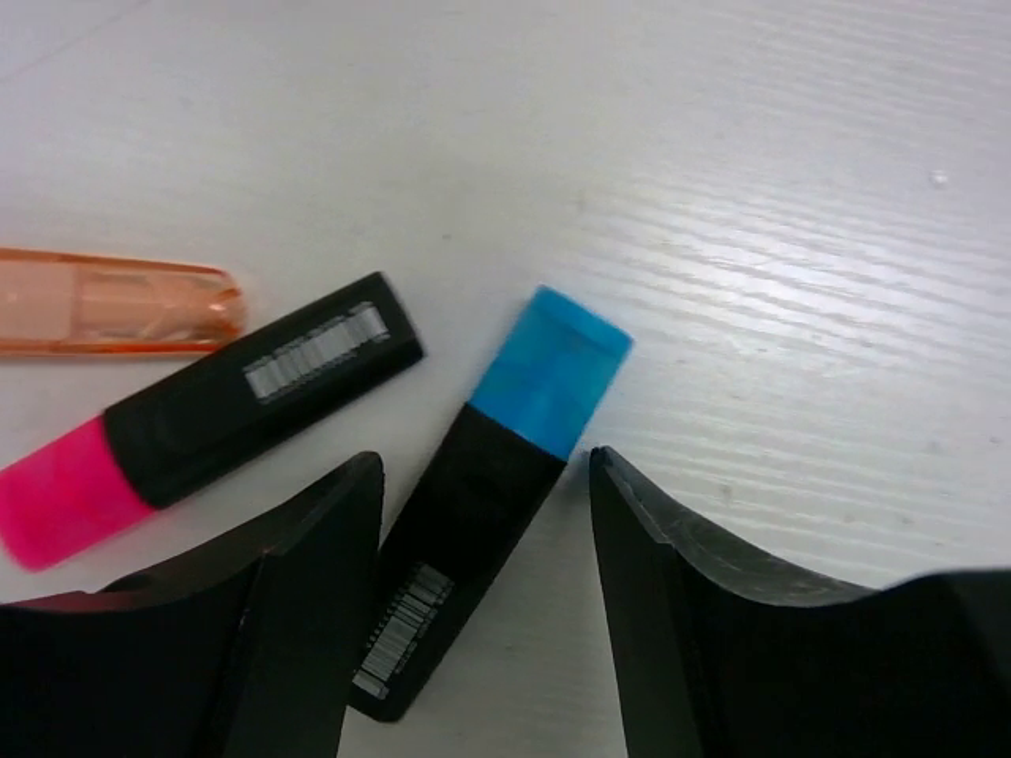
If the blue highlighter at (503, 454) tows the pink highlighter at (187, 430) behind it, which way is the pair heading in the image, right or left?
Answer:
right
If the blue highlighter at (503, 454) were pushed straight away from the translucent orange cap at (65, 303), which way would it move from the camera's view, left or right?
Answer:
right
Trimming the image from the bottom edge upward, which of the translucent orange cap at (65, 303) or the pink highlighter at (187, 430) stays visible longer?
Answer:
the translucent orange cap
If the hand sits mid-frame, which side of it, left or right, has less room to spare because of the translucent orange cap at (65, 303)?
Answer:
left
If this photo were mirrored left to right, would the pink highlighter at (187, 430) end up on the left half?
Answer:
no
